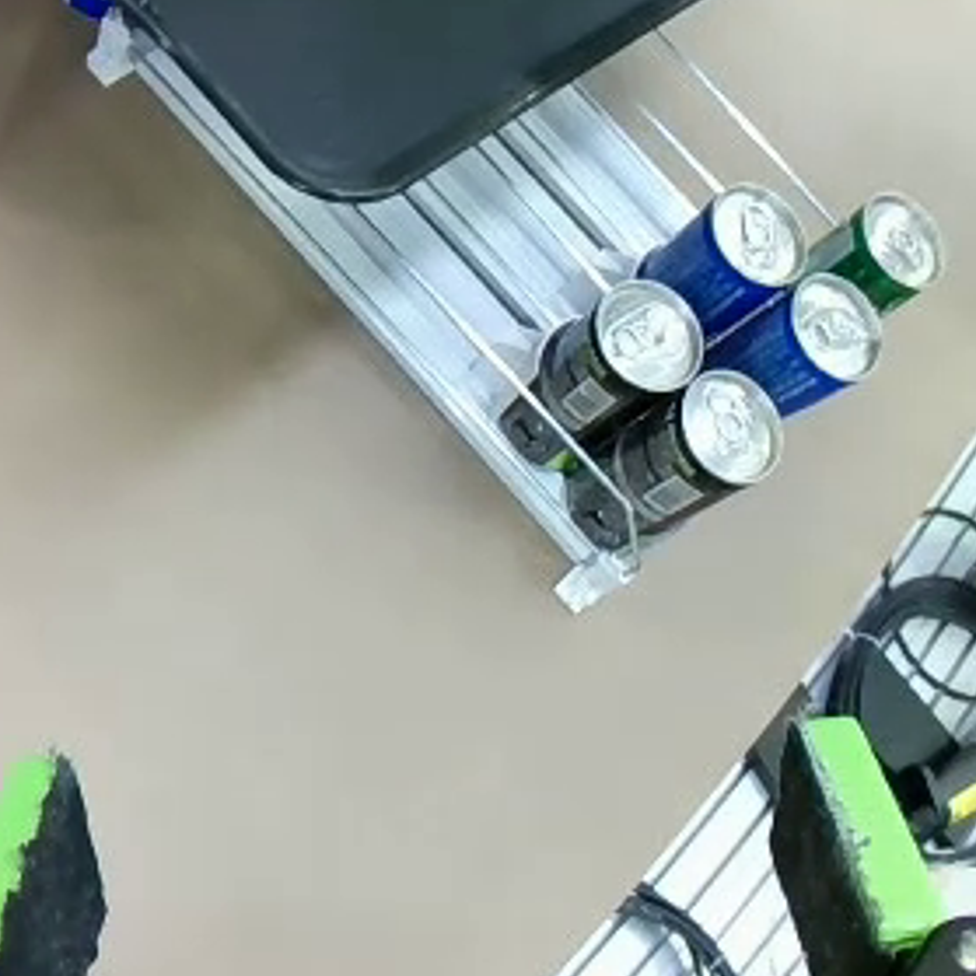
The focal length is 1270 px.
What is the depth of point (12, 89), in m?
0.624
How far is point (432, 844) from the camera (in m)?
0.557
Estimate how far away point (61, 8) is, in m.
0.649
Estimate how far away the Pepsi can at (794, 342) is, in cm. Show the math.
Actual size ≈ 4.6 cm
Edges: (769, 308), (830, 389)
Size in pixels = √((830 - 769)² + (389 - 308)²) = 101 px
Distance from the camera = focal length · actual size / size in pixels = 1270 · 4.6 / 101 = 57.8 cm
